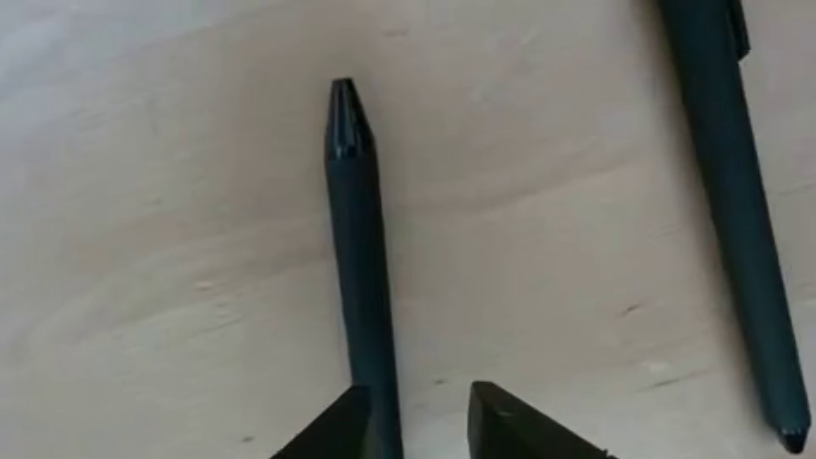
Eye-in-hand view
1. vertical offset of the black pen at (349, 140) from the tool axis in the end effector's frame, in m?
Up by 0.050 m
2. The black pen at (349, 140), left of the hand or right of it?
Left
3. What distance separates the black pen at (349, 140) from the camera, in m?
0.104 m
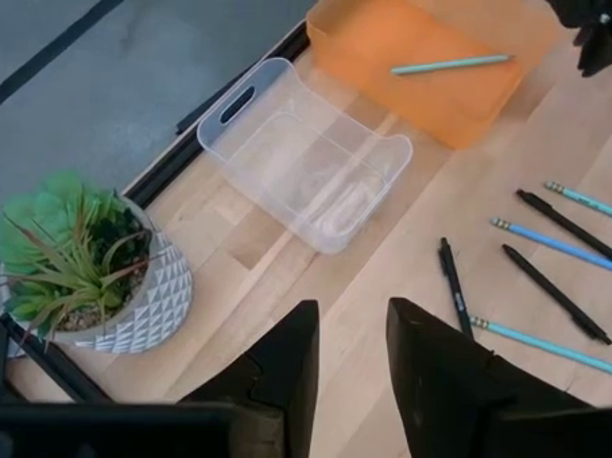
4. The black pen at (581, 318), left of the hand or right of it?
Right
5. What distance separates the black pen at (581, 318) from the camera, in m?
0.457 m
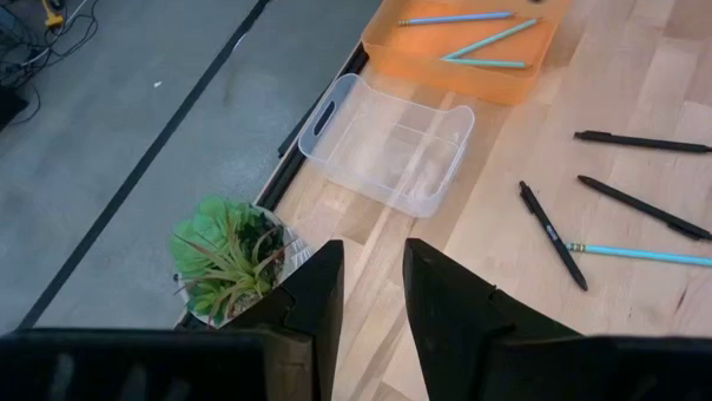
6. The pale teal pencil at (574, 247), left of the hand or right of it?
Right
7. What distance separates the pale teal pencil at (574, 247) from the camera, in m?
0.442 m
